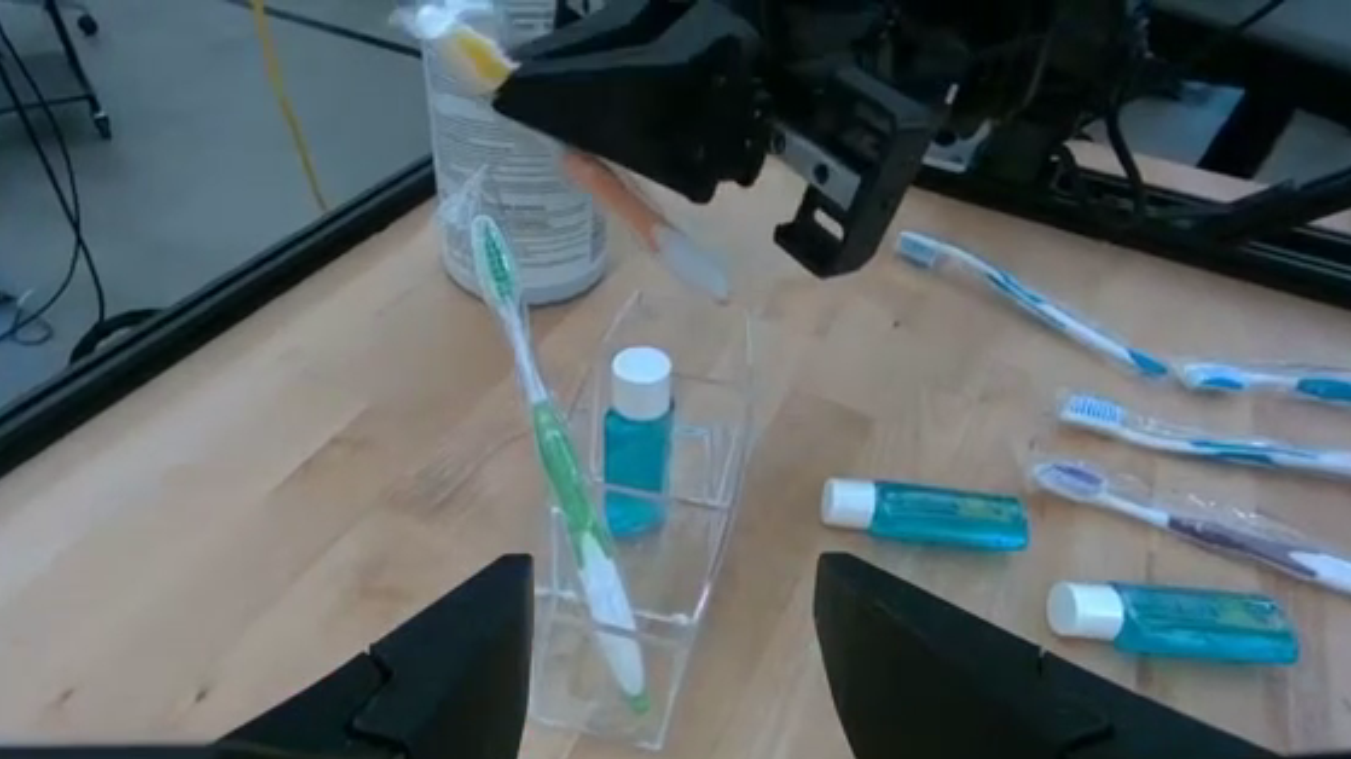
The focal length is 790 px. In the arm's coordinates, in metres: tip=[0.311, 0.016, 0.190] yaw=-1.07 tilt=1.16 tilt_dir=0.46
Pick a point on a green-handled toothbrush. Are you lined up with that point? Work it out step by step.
Green-handled toothbrush: at (552, 448)
Going straight down, the gripper lands: below the image
Error right in the image ≈ -0.017 m
Error up in the image ≈ 0.125 m
Image right, in the arm's axes = (cos(yaw), sin(yaw)) = (cos(-1.07), sin(-1.07)) = (0.480, -0.877)
Image up, in the arm's axes = (-sin(yaw), cos(yaw)) = (0.877, 0.480)
Move = error right × image right + error up × image up = -0.017 × (0.480, -0.877) + 0.125 × (0.877, 0.480) = (0.101, 0.075) m
Goal = tip + move = (0.311, 0.016) + (0.101, 0.075) = (0.412, 0.091) m
Length of the move = √(0.101² + 0.075²) = 0.126 m
Lined up (within 0.02 m)? 0.126 ≥ 0.02, so no
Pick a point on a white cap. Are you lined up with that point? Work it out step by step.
White cap: at (641, 380)
Going straight down, the gripper lands: below the image
Error right in the image ≈ 0.015 m
Error up in the image ≈ 0.164 m
Image right, in the arm's axes = (cos(yaw), sin(yaw)) = (cos(-1.07), sin(-1.07)) = (0.480, -0.877)
Image up, in the arm's axes = (-sin(yaw), cos(yaw)) = (0.877, 0.480)
Move = error right × image right + error up × image up = 0.015 × (0.480, -0.877) + 0.164 × (0.877, 0.480) = (0.151, 0.066) m
Goal = tip + move = (0.311, 0.016) + (0.151, 0.066) = (0.462, 0.082) m
Length of the move = √(0.151² + 0.066²) = 0.165 m
Lined up (within 0.02 m)? 0.165 ≥ 0.02, so no
